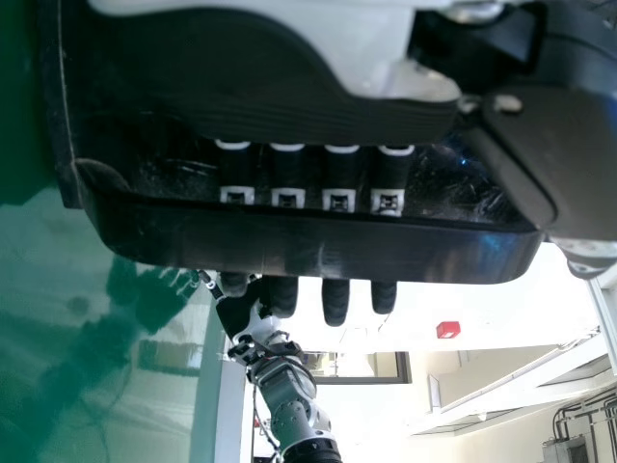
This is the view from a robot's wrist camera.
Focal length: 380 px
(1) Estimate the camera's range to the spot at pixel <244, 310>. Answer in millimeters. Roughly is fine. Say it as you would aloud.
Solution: four hundred sixty-one millimetres
